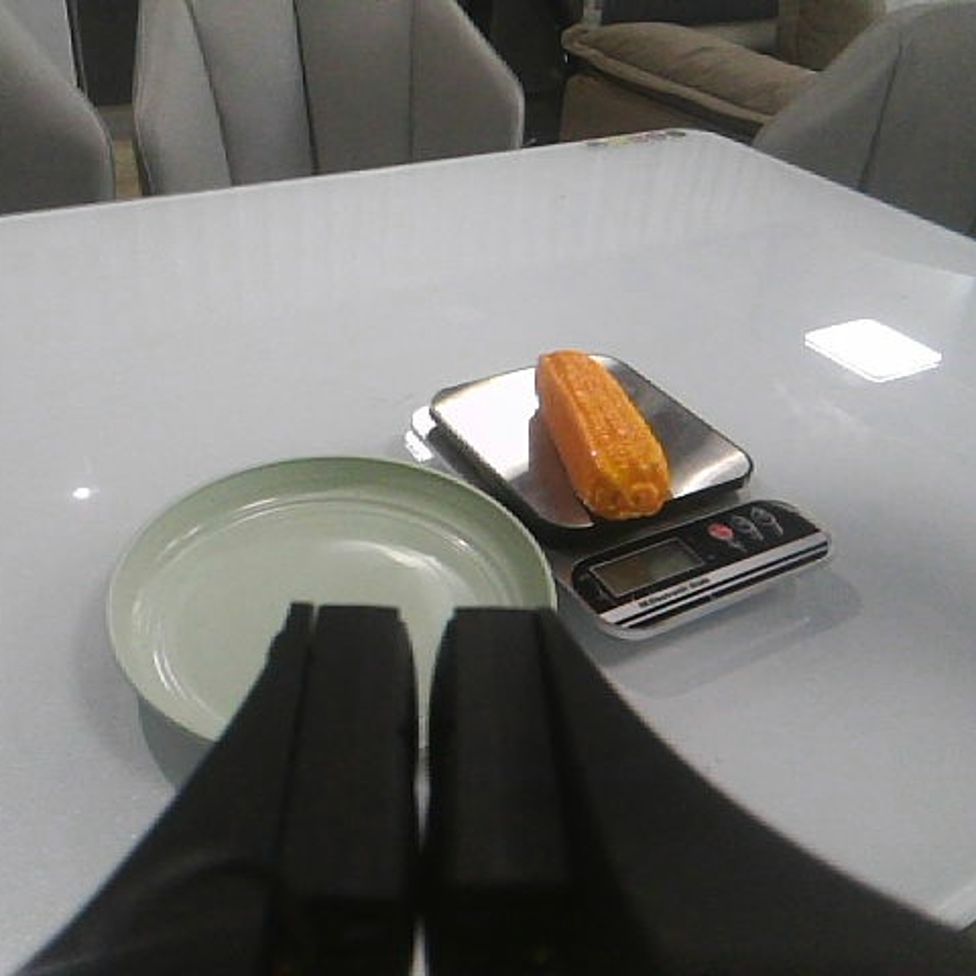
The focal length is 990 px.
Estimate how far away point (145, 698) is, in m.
0.389
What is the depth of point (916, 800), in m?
0.404
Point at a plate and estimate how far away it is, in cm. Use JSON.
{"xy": [314, 529], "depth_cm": 51.2}
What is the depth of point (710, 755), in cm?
41.7
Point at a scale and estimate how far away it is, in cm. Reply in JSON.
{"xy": [672, 568], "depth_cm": 47.7}
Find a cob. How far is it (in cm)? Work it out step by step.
Pixel: (613, 456)
Opposite edges: (559, 452), (640, 415)
Span in the image = √((640 − 559)² + (452 − 415)²) = 89 px
Real span ≈ 4.5 cm
Depth = focal length × real span / span in the image = 990 × 4.5 / 89 = 50.1 cm
